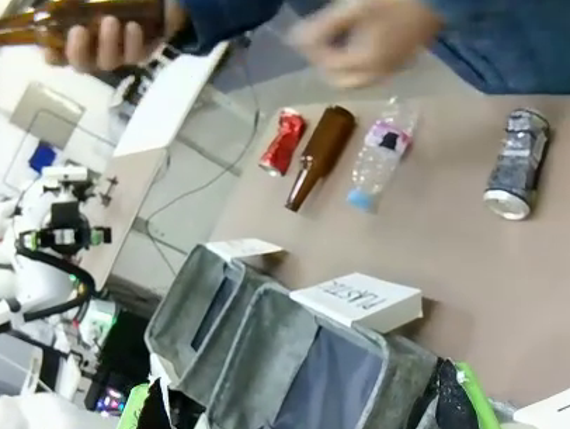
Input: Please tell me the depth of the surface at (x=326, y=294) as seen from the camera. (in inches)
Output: 22.8
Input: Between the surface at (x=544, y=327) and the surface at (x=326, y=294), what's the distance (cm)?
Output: 24.6
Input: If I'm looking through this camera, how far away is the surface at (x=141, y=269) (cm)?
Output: 257.5
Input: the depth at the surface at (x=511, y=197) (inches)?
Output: 19.0
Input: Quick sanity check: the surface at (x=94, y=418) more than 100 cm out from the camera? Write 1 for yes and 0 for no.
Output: 0
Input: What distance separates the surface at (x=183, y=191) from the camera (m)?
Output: 2.575
